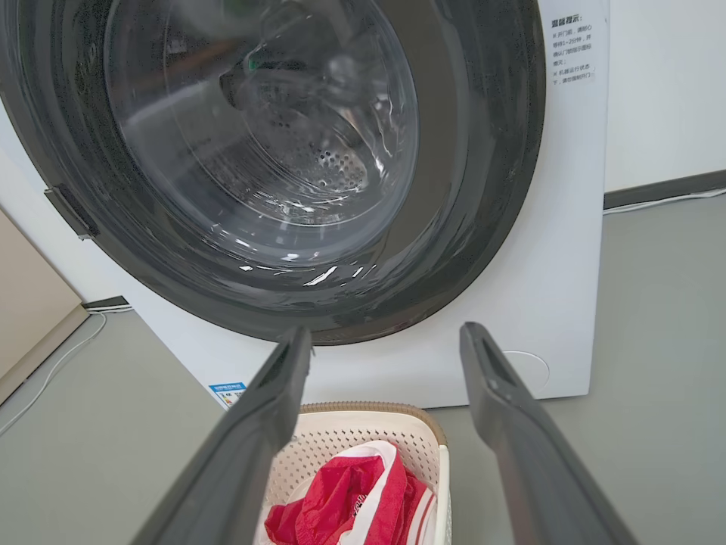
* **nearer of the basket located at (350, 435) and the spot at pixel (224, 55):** the spot at pixel (224, 55)
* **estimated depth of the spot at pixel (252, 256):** 43 cm
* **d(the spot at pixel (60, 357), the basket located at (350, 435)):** 101 cm
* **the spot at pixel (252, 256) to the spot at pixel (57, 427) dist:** 76 cm
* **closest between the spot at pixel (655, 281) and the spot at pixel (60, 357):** the spot at pixel (655, 281)
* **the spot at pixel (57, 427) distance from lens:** 82 cm
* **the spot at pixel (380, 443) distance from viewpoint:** 46 cm
